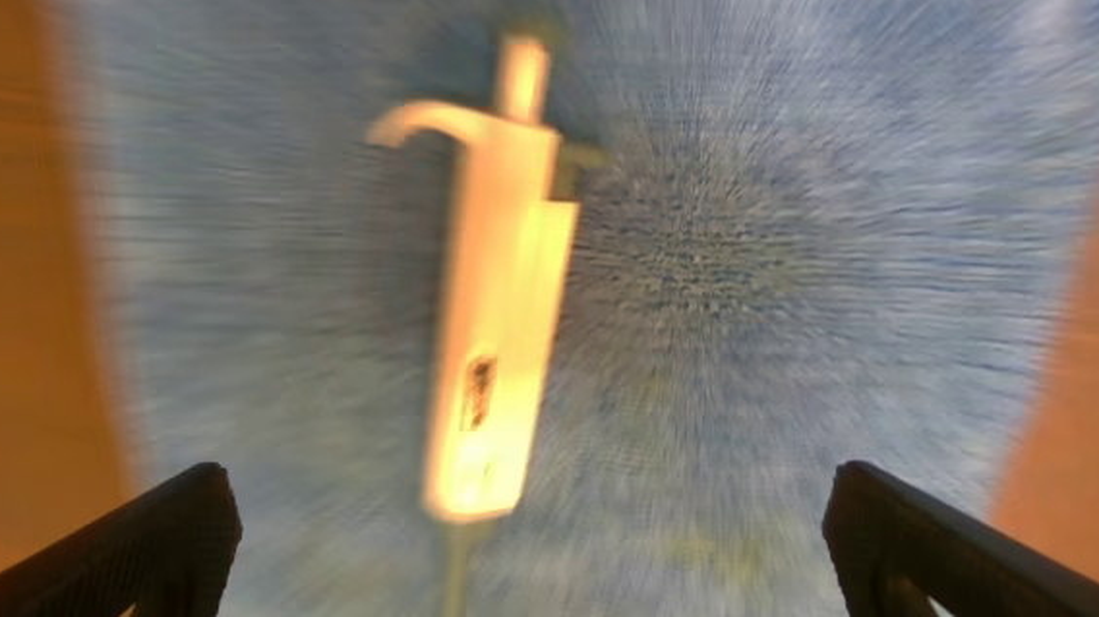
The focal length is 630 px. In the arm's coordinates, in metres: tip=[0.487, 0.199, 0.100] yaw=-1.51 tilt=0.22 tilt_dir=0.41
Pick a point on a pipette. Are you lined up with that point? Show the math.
Pipette: at (494, 316)
Spot straight below the gripper: (561, 301)
Offset right in the image ≈ -0.019 m
Offset up in the image ≈ -0.002 m
Image right, in the arm's axes = (cos(yaw), sin(yaw)) = (cos(-1.51), sin(-1.51)) = (0.061, -0.998)
Image up, in the arm's axes = (-sin(yaw), cos(yaw)) = (0.998, 0.061)
Move = offset right × image right + offset up × image up = -0.019 × (0.061, -0.998) + (-0.002) × (0.998, 0.061) = (-0.003, 0.019) m
Target = tip + move = (0.487, 0.199) + (-0.003, 0.019) = (0.484, 0.218) m
Distance to move = √((-0.003)² + 0.019²) = 0.019 m
Lined up (within 0.02 m)? 0.019 < 0.02, so yes
